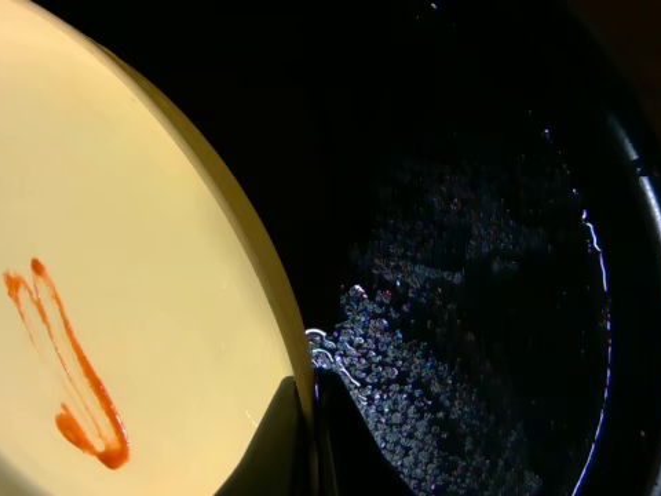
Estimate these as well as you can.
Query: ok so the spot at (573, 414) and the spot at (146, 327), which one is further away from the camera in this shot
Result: the spot at (573, 414)
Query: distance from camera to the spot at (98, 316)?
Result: about 13.2cm
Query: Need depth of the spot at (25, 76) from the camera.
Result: about 11.0cm
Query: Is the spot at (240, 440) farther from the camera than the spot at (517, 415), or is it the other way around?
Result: the spot at (517, 415)
